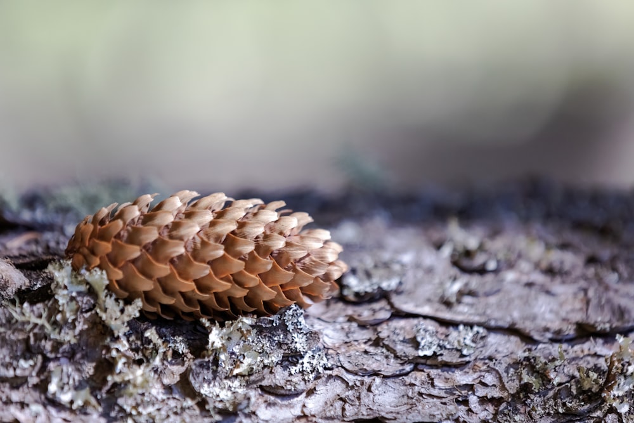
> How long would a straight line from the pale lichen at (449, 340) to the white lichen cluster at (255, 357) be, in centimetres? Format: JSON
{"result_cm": 6.3}
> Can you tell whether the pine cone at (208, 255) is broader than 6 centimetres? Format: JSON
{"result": false}
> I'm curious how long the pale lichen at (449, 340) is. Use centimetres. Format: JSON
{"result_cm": 2.2}
